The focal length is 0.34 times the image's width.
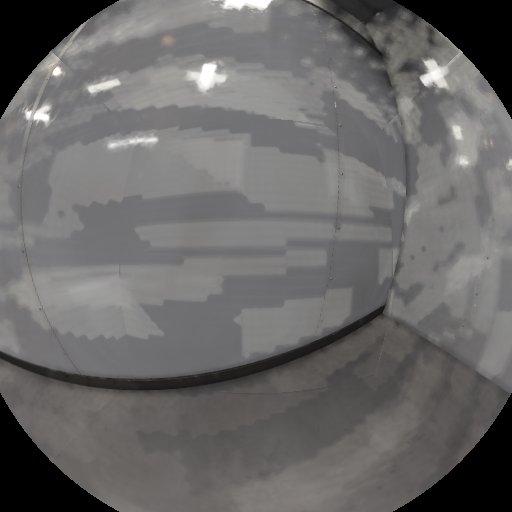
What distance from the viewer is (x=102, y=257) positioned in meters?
0.323

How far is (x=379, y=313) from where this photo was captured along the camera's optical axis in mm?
971

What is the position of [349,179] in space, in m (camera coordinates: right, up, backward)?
(0.352, 0.288, -0.551)

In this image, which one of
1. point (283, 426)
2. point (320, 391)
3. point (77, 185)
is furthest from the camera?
point (320, 391)

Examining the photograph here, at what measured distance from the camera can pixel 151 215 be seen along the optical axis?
0.354 m

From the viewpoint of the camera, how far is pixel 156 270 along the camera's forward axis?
1.286ft

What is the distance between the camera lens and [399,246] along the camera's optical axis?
0.869 metres

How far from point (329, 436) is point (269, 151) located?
913 mm

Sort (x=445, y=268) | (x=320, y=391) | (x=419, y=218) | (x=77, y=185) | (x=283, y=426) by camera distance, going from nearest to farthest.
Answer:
(x=77, y=185)
(x=283, y=426)
(x=320, y=391)
(x=445, y=268)
(x=419, y=218)

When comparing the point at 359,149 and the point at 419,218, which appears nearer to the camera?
the point at 359,149

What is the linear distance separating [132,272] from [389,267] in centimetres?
124.9

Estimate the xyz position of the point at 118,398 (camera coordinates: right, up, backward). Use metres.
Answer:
(-0.541, -0.560, -0.365)

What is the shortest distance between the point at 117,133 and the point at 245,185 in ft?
1.218

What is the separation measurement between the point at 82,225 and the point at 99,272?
0.431ft

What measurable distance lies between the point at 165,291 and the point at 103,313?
224 millimetres

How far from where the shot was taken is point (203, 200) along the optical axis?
0.393 metres

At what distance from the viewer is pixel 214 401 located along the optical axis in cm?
47.8

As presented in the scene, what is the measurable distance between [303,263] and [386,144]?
807mm

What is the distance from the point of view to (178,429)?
0.333 m

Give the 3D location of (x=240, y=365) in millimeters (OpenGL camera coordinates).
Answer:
(-61, -432, -595)

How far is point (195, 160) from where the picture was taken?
0.357 metres

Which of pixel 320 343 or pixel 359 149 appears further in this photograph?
pixel 320 343

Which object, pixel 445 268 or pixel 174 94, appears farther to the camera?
pixel 445 268
